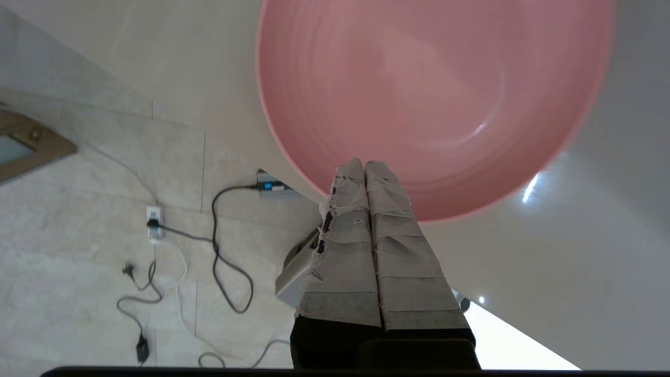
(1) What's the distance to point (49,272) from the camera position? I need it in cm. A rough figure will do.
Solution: approx. 143cm
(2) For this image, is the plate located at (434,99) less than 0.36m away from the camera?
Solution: yes
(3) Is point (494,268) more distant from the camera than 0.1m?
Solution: yes
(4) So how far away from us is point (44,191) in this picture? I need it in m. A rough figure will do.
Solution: approx. 1.27m
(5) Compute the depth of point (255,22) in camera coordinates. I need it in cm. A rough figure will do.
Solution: approx. 22cm
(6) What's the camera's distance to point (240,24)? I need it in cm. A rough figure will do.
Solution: approx. 22cm
